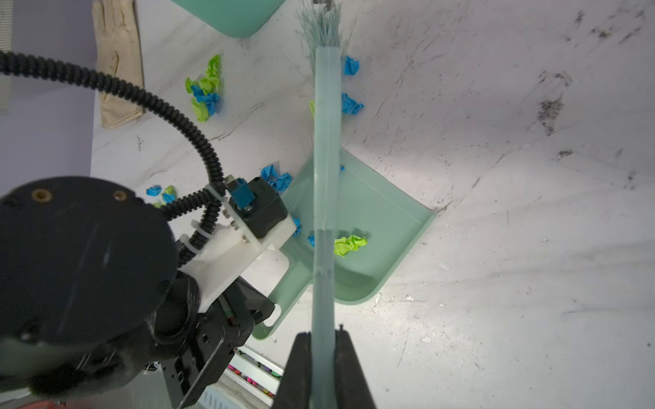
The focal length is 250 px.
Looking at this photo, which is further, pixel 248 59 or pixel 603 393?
pixel 248 59

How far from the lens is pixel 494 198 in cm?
22.9

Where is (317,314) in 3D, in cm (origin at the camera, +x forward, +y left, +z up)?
(8.7, 0.4, -3.6)

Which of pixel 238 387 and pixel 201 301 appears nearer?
pixel 201 301

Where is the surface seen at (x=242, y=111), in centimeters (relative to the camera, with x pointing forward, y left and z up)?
(34.5, 12.1, 12.3)

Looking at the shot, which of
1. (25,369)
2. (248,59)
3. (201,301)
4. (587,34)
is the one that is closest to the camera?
(25,369)

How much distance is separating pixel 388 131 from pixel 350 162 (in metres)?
0.05

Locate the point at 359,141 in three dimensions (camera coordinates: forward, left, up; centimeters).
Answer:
(27.8, -3.5, 6.6)

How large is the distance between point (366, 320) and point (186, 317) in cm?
18.7

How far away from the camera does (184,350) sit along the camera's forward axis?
17.0 cm

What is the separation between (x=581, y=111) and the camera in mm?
204

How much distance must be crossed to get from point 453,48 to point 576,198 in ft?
0.53

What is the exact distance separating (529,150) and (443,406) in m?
0.24

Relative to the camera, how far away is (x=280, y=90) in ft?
1.04

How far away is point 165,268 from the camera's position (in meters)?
0.10

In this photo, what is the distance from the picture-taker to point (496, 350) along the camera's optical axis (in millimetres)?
232

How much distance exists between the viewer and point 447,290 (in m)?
0.25

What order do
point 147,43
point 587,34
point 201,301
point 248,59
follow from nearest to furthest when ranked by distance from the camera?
point 201,301 → point 587,34 → point 248,59 → point 147,43

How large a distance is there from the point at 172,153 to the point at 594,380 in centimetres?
55.9

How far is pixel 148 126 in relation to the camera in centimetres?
43.4

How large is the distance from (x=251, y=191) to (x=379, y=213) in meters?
0.15

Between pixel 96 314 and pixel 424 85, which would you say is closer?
pixel 96 314

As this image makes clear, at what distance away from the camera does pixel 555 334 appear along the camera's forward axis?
21.5 centimetres
